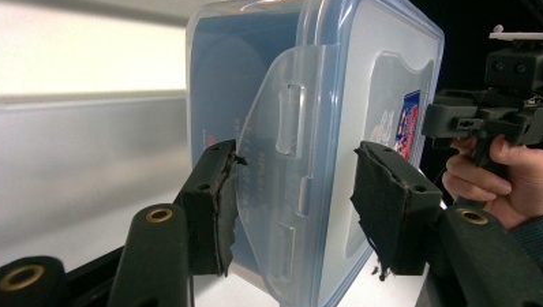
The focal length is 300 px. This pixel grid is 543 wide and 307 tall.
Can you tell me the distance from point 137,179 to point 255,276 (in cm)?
11.6

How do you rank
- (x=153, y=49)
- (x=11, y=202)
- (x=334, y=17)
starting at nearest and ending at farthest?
(x=334, y=17), (x=11, y=202), (x=153, y=49)

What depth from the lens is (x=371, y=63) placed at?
0.458 ft

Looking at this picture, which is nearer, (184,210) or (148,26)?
(184,210)

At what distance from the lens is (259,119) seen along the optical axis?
107 mm

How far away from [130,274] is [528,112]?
0.923ft

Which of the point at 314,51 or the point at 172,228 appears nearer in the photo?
the point at 172,228

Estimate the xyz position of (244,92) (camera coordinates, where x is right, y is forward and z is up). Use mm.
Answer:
(-11, 118, 24)

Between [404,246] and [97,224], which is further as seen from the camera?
[97,224]

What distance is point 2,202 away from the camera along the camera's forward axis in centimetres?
15.2

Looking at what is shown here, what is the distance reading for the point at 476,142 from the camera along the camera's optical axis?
0.848 ft

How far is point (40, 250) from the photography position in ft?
0.495

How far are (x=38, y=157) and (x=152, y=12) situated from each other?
0.597ft

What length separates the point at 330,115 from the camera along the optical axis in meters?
0.092

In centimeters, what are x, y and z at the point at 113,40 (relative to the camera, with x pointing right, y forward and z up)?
(-12.9, 24.1, 9.3)

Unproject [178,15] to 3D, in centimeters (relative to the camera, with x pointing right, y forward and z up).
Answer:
(-9.9, 31.3, 14.6)

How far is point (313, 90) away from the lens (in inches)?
3.60

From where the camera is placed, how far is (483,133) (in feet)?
0.725

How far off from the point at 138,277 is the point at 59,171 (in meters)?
0.163

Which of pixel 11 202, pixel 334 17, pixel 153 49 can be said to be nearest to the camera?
pixel 334 17

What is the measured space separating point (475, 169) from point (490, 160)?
14 mm

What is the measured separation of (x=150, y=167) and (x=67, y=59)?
0.307ft

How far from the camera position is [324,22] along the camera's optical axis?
0.287 feet
